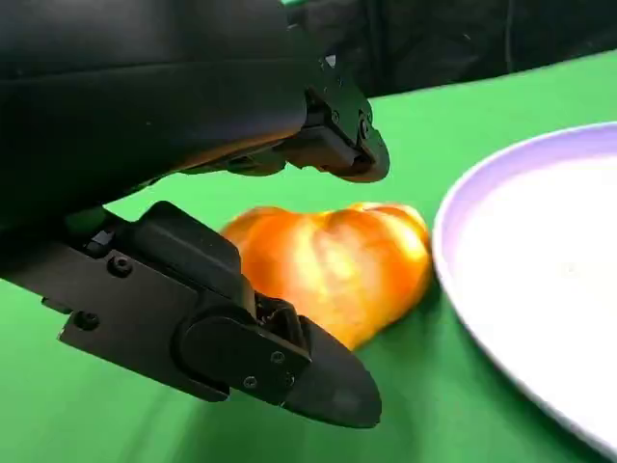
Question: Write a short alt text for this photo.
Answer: A black robotic gripper reaches towards a shiny orange-brown item beside a round white dish on a green surface.

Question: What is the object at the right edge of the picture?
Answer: A white plate

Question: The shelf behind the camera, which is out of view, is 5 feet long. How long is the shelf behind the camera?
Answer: The shelf is 5 feet long.

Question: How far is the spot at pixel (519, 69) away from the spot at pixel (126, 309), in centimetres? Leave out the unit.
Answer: 76.4

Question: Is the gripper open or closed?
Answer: The gripper is open.

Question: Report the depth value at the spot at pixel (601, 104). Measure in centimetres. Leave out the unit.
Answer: 27.2

